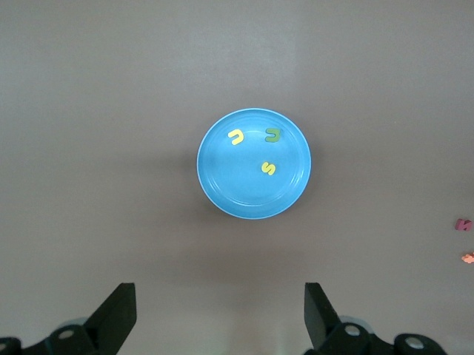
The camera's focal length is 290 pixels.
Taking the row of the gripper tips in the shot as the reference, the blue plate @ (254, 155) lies above it.
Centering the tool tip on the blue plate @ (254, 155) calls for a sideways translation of 3.6 centimeters right.
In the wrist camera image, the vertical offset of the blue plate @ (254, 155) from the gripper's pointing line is 7.6 centimeters up.
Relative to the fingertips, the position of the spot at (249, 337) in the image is lower.
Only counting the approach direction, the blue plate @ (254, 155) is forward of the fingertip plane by 35.5 centimeters.
